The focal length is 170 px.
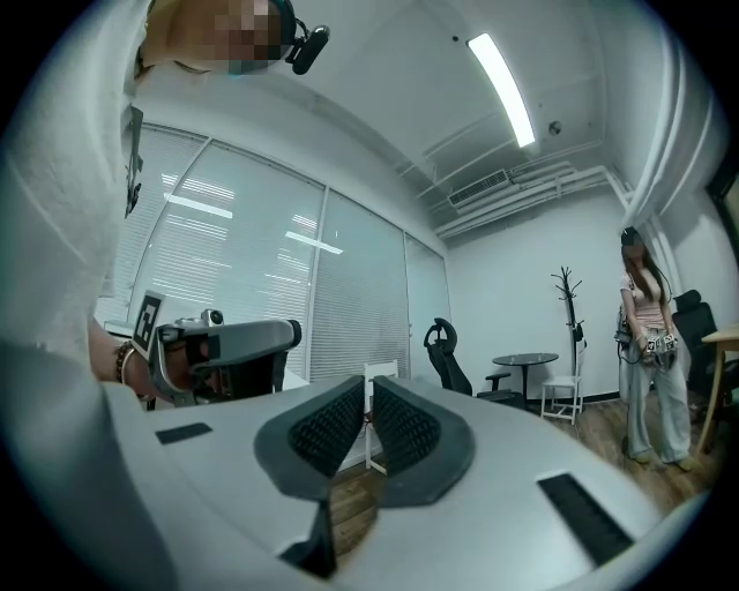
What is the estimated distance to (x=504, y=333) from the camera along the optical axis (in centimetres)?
206.7

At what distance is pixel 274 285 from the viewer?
1.038 m

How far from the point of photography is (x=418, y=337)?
74.35 inches

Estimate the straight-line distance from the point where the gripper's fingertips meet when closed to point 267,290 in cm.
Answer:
110.6

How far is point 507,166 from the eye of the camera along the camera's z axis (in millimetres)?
1956

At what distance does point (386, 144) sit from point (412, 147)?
0.373 meters

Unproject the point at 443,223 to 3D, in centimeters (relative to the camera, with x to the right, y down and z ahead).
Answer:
(129.9, -115.0, 291.0)

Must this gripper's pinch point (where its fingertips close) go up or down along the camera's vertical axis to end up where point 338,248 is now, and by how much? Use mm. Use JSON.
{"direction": "up", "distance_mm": 376}

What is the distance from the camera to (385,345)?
1.531 metres

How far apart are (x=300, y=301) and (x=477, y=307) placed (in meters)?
2.469

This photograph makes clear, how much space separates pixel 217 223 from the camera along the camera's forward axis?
33.30 inches

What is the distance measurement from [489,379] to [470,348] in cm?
105.9

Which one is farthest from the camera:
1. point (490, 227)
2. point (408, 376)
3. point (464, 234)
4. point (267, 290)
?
point (464, 234)

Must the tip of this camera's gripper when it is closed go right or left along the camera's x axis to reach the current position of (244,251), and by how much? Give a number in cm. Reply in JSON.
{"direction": "left", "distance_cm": 79.3}

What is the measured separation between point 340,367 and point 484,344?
7.020 ft

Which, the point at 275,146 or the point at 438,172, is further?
the point at 438,172

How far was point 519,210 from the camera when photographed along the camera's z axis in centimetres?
201.0

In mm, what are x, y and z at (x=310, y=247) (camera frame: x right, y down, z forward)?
(-468, -301, 1268)

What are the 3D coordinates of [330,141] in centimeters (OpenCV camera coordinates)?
(-47.0, -167.9, 163.8)

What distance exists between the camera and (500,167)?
6.594ft

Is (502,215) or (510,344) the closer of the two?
(510,344)

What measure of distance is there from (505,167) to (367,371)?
10.905 feet

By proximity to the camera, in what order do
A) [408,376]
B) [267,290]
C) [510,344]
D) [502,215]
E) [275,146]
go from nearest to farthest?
[267,290] < [275,146] < [408,376] < [510,344] < [502,215]

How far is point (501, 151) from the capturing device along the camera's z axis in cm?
175.4

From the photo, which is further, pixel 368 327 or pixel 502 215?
pixel 502 215

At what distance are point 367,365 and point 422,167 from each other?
8.757ft

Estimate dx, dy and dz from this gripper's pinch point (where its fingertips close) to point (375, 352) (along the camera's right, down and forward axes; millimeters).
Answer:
(43, 508, 1335)
